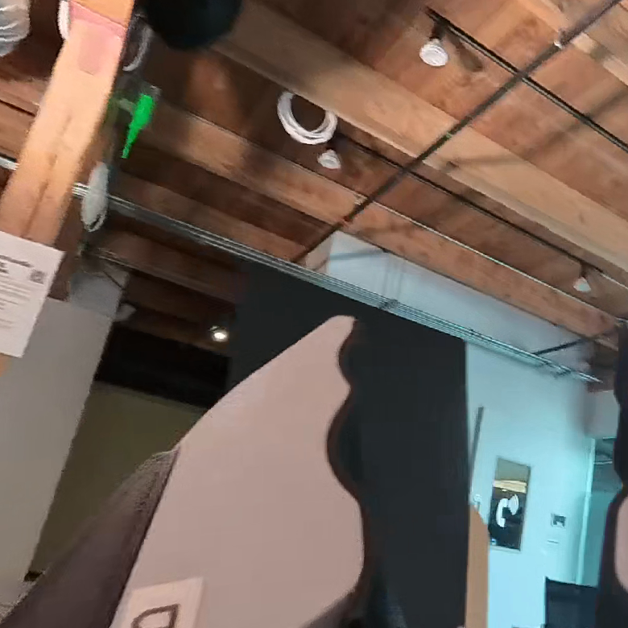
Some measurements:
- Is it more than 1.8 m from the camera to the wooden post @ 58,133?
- Yes
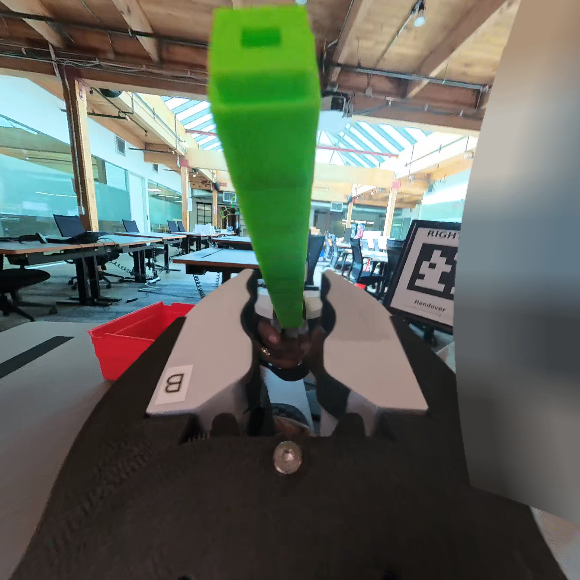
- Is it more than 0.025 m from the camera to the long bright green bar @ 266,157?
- Yes
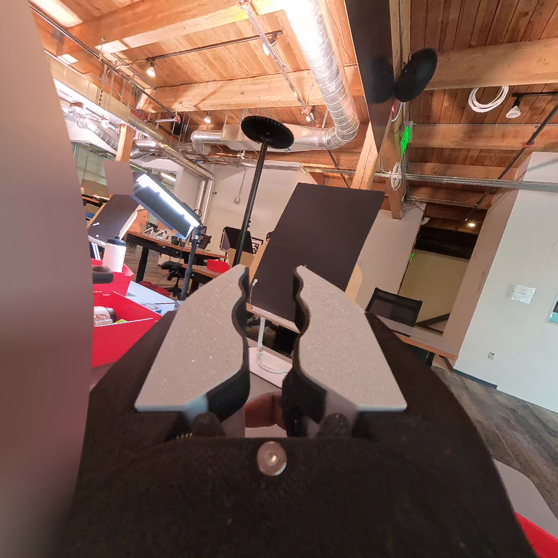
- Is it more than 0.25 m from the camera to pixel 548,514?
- Yes
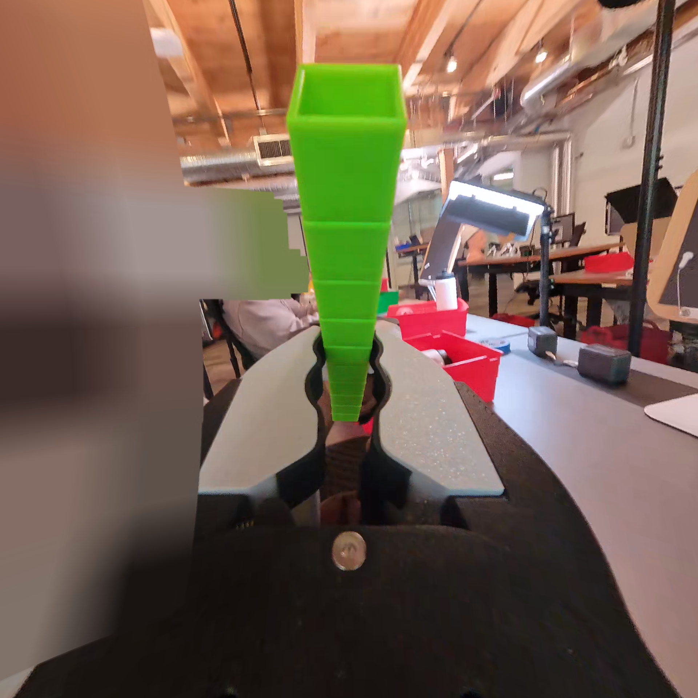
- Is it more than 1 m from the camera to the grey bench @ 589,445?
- No
